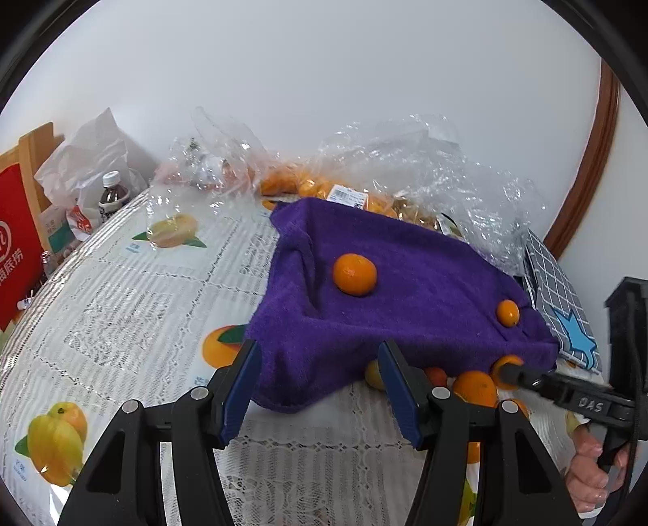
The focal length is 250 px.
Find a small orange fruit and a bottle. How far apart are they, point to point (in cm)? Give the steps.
Small orange fruit: pixel (354, 272), depth ≈ 21.5 cm
Bottle: pixel (116, 196), depth ≈ 27.5 cm
Gap in the image plane ≈ 37.1 cm
Depth gap = 27.5 − 21.5 = 6.0 cm
Distance = √(gap in the image plane² + depth gap²) = √(37.1² + 6.0²) = 37.6 cm
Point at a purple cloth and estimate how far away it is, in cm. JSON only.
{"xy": [435, 298], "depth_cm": 25.9}
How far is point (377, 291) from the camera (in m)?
0.243
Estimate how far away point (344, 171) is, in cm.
39.3
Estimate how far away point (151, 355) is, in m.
0.134
